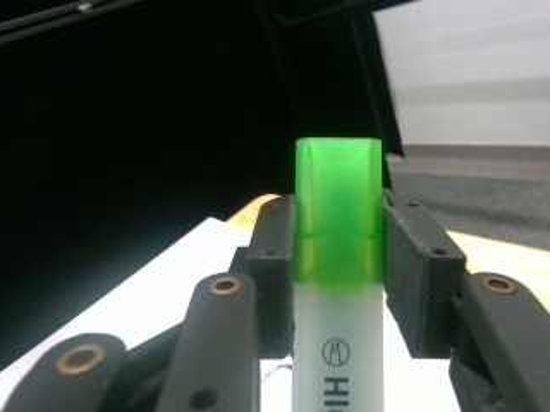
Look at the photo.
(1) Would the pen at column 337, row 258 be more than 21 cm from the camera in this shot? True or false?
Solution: false
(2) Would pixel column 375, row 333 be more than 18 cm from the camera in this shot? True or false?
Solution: false
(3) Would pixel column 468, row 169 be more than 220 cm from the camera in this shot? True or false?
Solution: false
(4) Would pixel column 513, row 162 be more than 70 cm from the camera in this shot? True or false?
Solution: true
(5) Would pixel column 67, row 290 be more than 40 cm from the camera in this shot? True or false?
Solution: true
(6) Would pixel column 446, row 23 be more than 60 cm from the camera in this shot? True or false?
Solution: true
